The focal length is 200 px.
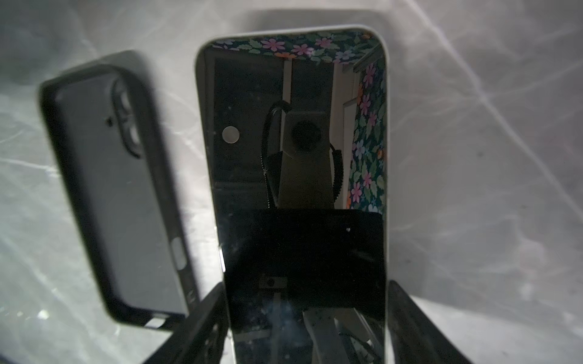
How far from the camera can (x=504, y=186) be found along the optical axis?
8.0cm

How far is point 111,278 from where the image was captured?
5.71 inches

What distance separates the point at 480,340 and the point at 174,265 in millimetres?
161

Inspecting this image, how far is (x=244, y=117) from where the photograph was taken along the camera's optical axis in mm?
88

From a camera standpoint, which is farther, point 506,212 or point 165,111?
point 165,111

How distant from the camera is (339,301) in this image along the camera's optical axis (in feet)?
0.295

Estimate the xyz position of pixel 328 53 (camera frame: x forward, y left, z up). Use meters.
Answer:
(0.084, -0.010, 0.047)

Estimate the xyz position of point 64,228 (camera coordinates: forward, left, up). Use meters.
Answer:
(0.146, 0.171, -0.035)

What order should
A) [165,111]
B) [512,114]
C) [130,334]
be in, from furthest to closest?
[130,334] > [165,111] > [512,114]

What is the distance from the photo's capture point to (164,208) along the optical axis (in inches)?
4.45

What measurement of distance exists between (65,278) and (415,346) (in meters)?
0.242

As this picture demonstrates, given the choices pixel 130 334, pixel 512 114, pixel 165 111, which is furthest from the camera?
pixel 130 334

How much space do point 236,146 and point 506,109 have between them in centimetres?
10.4

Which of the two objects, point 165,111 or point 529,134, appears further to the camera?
point 165,111

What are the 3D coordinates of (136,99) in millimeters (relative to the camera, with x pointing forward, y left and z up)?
(101, 83, 36)

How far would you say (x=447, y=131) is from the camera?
8.1 cm

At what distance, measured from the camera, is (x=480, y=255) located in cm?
8.8

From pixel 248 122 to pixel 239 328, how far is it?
3.43 inches

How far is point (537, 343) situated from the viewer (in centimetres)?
9.1

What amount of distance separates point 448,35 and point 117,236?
0.204 m

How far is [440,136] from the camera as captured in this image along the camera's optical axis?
0.268ft

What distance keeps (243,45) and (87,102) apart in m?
0.106
